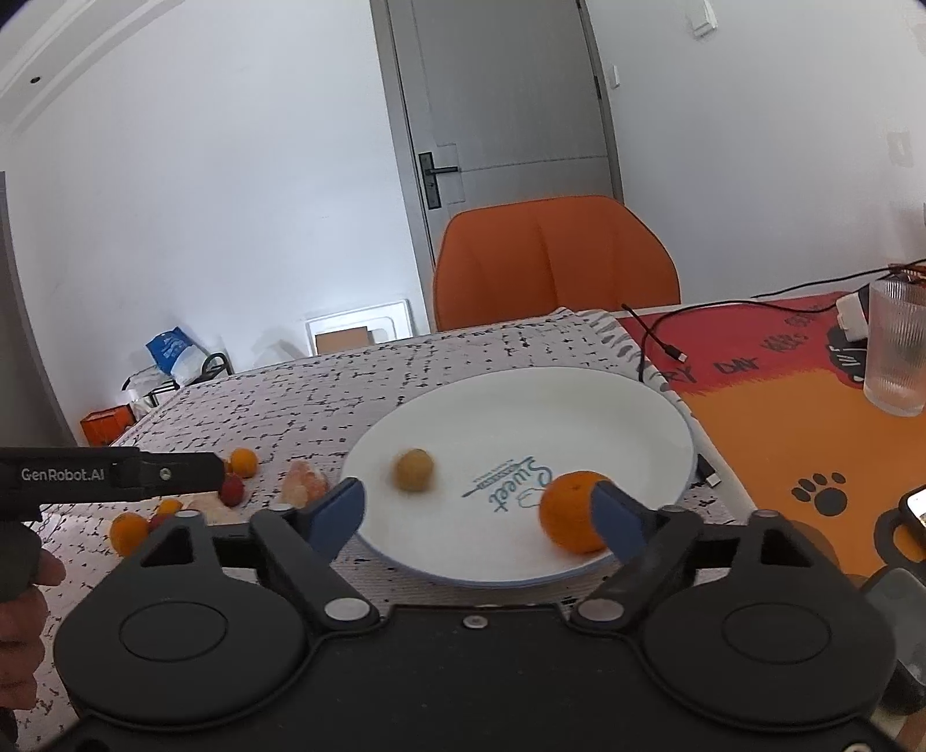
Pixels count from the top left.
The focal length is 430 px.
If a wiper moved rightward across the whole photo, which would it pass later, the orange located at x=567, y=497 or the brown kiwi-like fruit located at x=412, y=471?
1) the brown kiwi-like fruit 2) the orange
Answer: 2)
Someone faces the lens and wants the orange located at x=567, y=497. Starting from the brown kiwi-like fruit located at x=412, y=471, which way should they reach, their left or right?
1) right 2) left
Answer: 2)
